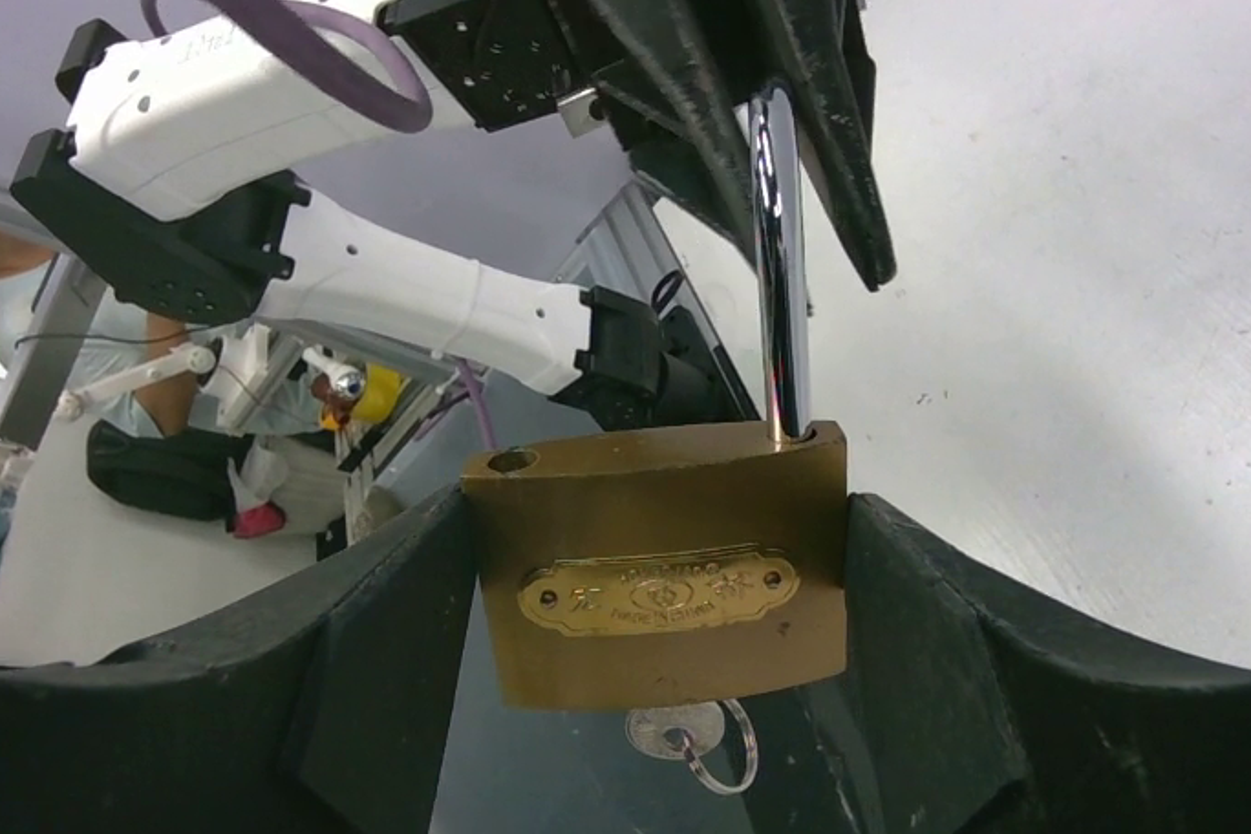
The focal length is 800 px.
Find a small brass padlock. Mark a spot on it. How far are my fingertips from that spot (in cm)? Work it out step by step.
Where the fingertips would meet: at (660, 502), depth ≈ 14.9 cm
Small brass padlock: at (657, 534), depth ≈ 13.5 cm
Ahead = object depth − fingertip depth = 13.5 − 14.9 = -1.4 cm
Right of the fingertips ≈ 0.0 cm
Down from the fingertips ≈ 0.4 cm
Total distance = √(ahead² + right² + down²) = √((-1.4)² + 0.0² + 0.4²) = 1.5 cm
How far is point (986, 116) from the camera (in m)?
0.550
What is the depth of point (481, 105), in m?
0.297
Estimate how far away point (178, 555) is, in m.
2.467
